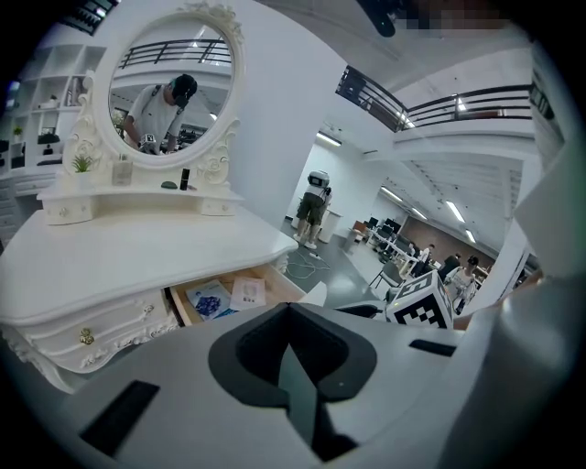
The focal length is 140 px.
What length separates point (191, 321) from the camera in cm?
25.9

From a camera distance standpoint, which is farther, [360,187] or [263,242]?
[360,187]

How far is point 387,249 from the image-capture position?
4.405 metres

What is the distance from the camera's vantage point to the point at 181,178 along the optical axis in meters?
0.374

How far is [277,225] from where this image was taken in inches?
40.07

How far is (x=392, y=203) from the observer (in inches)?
176.20

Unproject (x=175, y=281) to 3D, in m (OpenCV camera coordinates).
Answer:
(-0.230, 0.095, 0.221)

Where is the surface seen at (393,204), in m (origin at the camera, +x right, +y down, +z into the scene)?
(3.884, -1.126, 4.494)

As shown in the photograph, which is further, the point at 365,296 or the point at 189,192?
the point at 365,296

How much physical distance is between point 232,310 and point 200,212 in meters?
0.381

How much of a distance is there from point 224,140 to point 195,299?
60.4 cm

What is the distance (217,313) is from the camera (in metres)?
0.309

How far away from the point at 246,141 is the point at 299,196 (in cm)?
278.4

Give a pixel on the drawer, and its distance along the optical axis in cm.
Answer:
(228, 296), 37.3 cm

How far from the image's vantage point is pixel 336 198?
352.1 centimetres

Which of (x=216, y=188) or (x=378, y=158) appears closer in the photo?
(x=216, y=188)

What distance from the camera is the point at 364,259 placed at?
3523mm

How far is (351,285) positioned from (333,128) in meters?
3.165
